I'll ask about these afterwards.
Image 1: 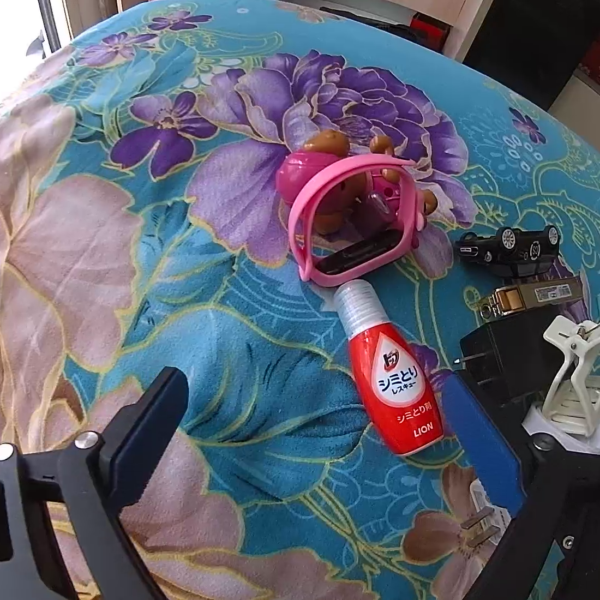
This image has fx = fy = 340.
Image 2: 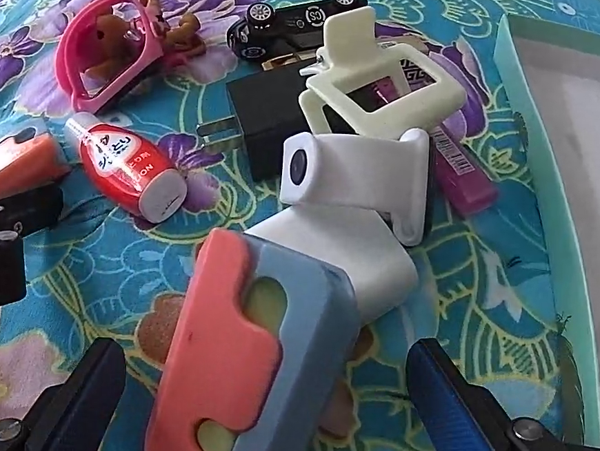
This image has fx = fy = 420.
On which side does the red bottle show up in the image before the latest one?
right

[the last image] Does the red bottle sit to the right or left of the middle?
left

